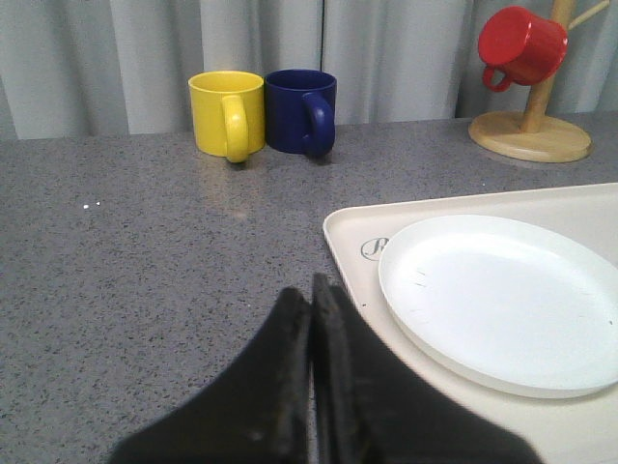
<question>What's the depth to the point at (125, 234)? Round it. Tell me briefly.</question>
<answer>From the lens, the point at (125, 234) is about 17 inches away.</answer>
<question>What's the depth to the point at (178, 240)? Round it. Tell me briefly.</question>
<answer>From the lens, the point at (178, 240) is about 17 inches away.</answer>
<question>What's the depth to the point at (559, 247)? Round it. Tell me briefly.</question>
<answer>From the lens, the point at (559, 247) is about 15 inches away.</answer>
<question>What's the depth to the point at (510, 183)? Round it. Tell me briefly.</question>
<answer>From the lens, the point at (510, 183) is about 21 inches away.</answer>
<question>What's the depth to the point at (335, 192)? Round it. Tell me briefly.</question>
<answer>From the lens, the point at (335, 192) is about 20 inches away.</answer>
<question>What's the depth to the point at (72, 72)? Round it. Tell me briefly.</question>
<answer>From the lens, the point at (72, 72) is about 23 inches away.</answer>
